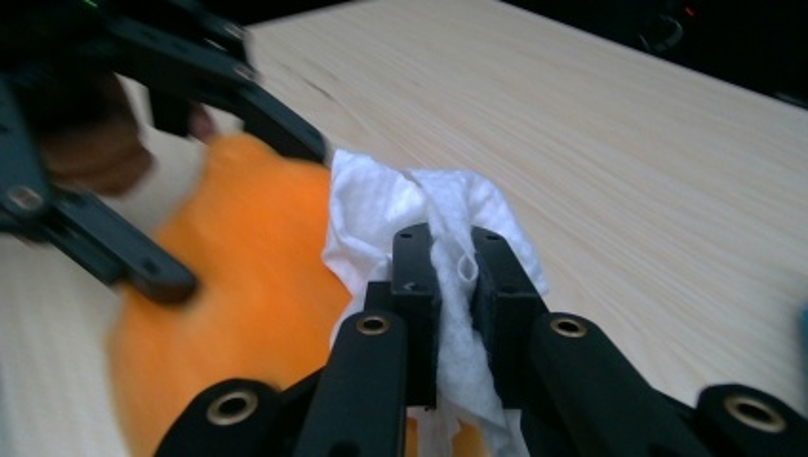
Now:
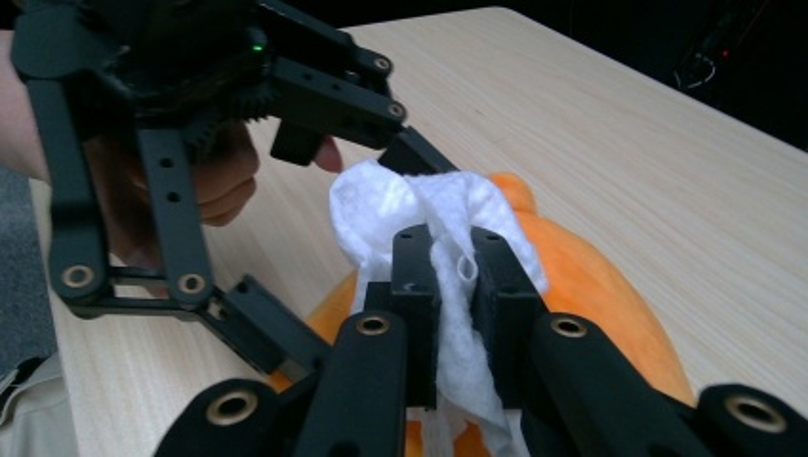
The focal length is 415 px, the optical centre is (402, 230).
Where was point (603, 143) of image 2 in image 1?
[540, 100]
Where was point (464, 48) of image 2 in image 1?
[404, 26]
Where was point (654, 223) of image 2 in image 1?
[588, 168]
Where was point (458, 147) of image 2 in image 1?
[394, 117]
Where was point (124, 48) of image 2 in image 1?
out of view
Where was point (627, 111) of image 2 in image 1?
[567, 67]
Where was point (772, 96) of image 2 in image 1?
[739, 48]
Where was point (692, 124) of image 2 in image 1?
[632, 73]
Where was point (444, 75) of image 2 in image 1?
[384, 53]
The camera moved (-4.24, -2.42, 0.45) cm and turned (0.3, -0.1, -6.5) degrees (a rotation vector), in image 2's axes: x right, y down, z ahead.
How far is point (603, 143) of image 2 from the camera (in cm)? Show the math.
In image 1: (540, 100)
Lens distortion: small
Corrected for the turn = (540, 100) rotated by (-0.3, 0.1, 6.5) degrees = (554, 119)
Disparity in x = 554 - 603 = -49 px
Pixels from centre = 554 - 402 = 152 px
Depth = (focal length * move right - pixels from centre * move ahead) / disparity = (415 * (-4.24) - 152 * 0.45) / (-49) = (-1759.6 - 68.4) / (-49) = -1828 / (-49) = 37.3 cm
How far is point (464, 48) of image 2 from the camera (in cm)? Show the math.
In image 1: (404, 26)
Lens distortion: small
Corrected for the turn = (404, 26) rotated by (-0.3, 0.1, 6.5) degrees = (428, 30)
Disparity in x = 428 - 464 = -36 px
Pixels from centre = 428 - 402 = 26 px
Depth = (focal length * move right - pixels from centre * move ahead) / disparity = (415 * (-4.24) - 26 * 0.45) / (-36) = (-1759.6 - 11.7) / (-36) = -1771.3 / (-36) = 49.2 cm
